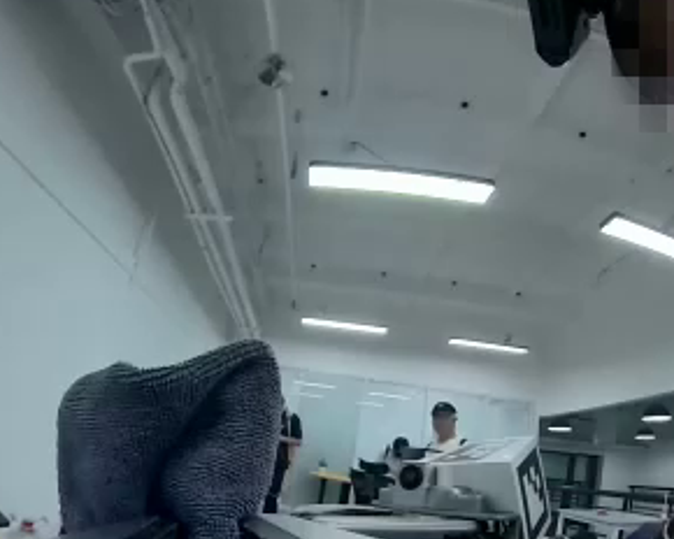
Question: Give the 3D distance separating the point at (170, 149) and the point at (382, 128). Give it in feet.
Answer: about 5.6 ft

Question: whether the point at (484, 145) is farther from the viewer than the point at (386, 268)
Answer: no

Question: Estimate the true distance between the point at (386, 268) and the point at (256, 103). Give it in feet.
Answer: about 9.6 ft

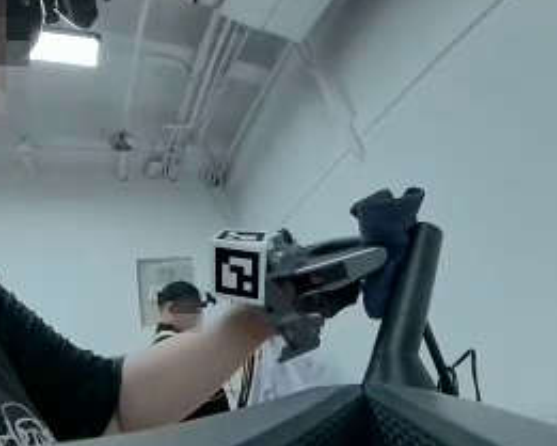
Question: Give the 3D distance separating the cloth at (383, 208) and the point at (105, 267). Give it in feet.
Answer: about 9.1 ft

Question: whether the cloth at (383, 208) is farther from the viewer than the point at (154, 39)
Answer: no

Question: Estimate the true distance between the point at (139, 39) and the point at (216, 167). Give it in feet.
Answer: about 5.1 ft

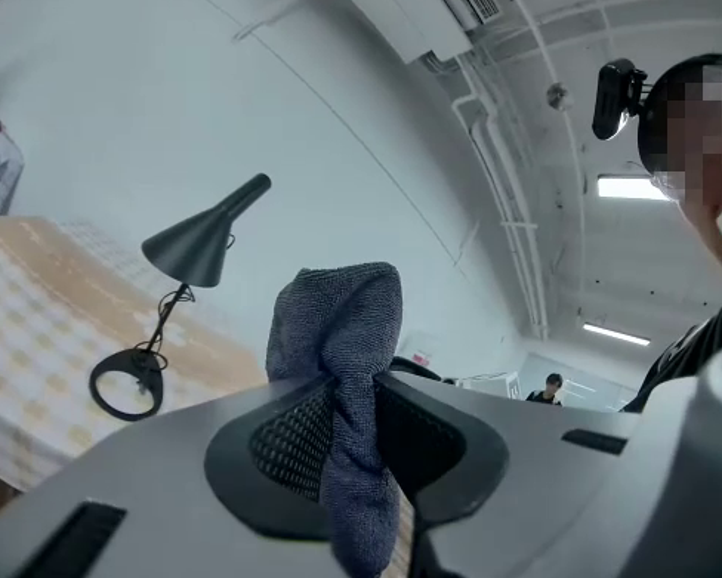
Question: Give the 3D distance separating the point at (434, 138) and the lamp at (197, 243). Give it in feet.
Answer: about 7.1 ft

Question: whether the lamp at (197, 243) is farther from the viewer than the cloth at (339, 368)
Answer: yes

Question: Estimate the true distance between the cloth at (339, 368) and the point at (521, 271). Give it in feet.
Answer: about 10.7 ft

